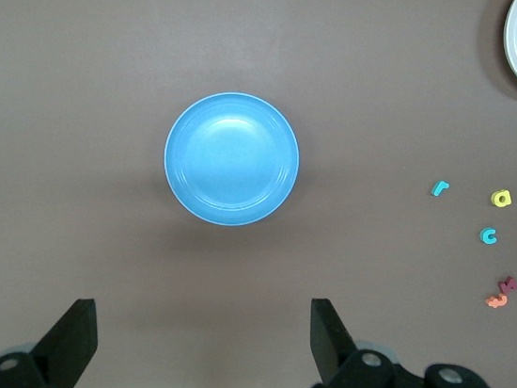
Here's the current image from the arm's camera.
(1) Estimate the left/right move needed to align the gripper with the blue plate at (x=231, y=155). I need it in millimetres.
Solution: right 16 millimetres
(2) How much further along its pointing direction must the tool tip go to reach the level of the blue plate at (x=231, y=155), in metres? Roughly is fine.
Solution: ~0.40 metres
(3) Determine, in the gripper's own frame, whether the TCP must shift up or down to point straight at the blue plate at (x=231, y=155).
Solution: up
